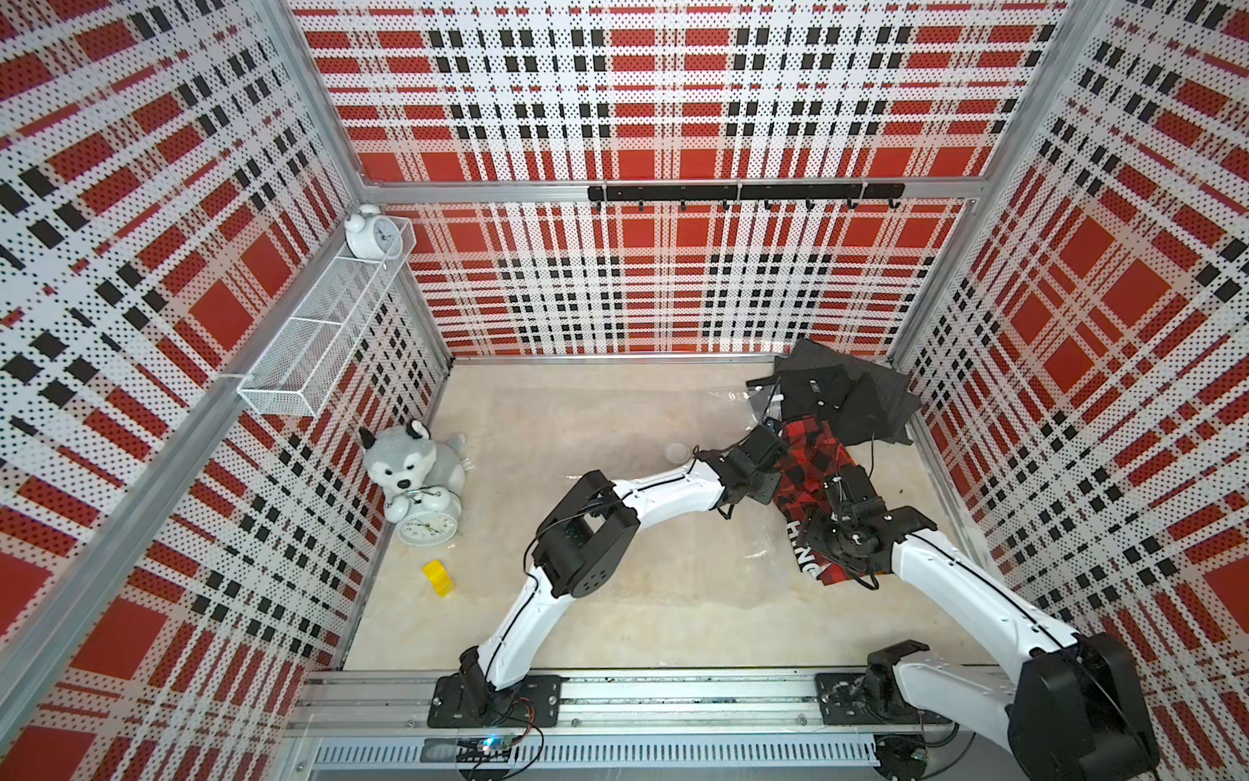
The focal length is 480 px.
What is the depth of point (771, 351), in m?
1.280
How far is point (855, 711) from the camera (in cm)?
73.6
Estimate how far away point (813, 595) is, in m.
0.858
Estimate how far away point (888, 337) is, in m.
1.236
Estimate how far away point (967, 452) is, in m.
1.015
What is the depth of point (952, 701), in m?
0.551
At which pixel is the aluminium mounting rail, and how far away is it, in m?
(758, 704), 0.761 m
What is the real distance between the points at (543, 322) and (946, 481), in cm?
101.9
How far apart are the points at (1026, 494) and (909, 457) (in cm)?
22.6
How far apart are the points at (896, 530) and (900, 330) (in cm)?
78.3
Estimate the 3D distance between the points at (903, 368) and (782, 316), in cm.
36.2
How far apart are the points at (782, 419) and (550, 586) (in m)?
0.664
